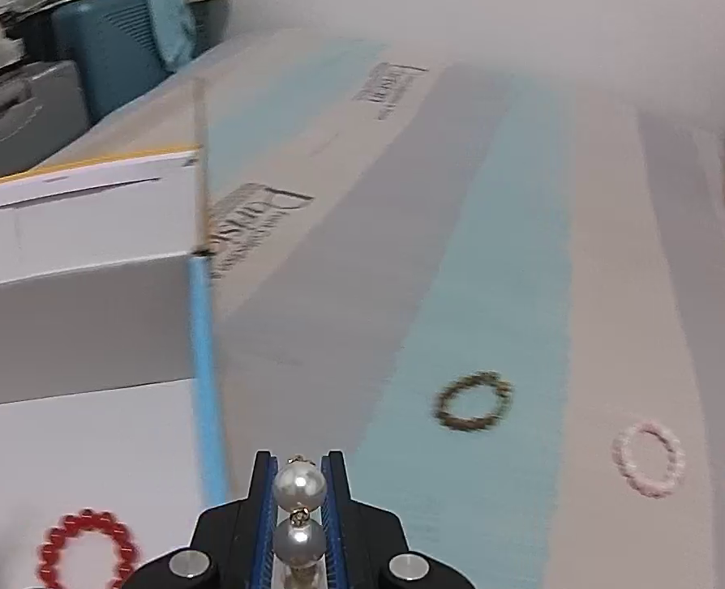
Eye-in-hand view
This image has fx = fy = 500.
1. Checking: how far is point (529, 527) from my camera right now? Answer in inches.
Approximately 11.8 inches.
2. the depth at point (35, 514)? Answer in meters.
That's 0.269 meters.
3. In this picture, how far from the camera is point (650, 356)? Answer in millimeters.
Looks like 445 millimeters.
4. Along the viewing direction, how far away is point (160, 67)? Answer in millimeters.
Roughly 1062 millimeters from the viewpoint.
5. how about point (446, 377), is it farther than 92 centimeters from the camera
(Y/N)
N.
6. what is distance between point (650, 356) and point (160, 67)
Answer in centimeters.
I'd say 116.5 centimeters.
